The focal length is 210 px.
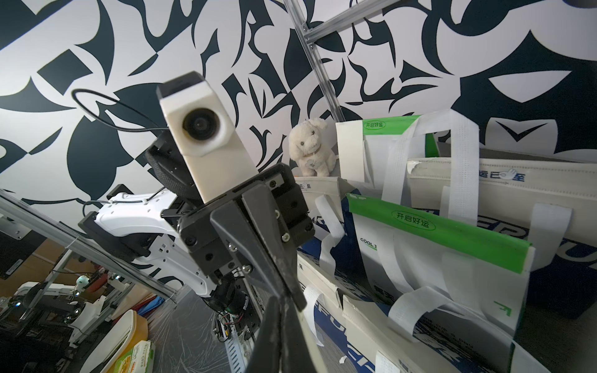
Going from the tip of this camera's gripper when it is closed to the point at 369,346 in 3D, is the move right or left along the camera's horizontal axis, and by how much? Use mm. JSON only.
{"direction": "right", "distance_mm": 93}

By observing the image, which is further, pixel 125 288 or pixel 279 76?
pixel 125 288

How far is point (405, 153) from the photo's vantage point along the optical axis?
300 millimetres

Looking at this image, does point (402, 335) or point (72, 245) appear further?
point (72, 245)

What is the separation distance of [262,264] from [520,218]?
0.320 meters

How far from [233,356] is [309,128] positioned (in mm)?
677

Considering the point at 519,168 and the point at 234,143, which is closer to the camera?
the point at 234,143

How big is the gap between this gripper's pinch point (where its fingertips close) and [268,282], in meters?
0.018

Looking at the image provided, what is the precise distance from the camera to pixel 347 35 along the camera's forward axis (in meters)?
0.681

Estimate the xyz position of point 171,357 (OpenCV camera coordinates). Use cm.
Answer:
(-36.3, 49.8, 65.7)

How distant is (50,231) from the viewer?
620 mm

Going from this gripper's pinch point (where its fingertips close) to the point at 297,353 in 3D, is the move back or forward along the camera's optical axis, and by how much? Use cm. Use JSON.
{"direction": "back", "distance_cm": 3.2}

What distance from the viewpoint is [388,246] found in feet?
0.947

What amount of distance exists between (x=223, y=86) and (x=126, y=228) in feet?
1.768

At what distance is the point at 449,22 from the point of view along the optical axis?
0.460 m

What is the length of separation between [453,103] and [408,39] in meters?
0.201

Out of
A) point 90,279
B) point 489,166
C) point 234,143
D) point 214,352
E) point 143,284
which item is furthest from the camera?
point 90,279

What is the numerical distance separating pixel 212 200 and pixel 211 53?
0.705 metres

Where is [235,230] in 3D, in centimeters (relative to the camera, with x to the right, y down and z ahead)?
(-3.3, 2.5, 13.2)

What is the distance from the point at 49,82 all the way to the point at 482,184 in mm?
935

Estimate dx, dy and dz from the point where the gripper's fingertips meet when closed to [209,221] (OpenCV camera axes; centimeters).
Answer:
(-5.7, -2.8, 5.6)

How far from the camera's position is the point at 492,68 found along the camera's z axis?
0.455 metres

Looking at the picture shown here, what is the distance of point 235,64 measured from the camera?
73.0 centimetres

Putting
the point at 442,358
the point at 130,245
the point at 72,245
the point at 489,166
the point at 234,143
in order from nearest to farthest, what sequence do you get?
the point at 234,143
the point at 442,358
the point at 489,166
the point at 130,245
the point at 72,245

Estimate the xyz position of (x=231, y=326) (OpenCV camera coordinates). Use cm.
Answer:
(-16.3, 38.0, 61.2)

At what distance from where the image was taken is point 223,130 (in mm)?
133

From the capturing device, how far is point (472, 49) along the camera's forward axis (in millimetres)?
461
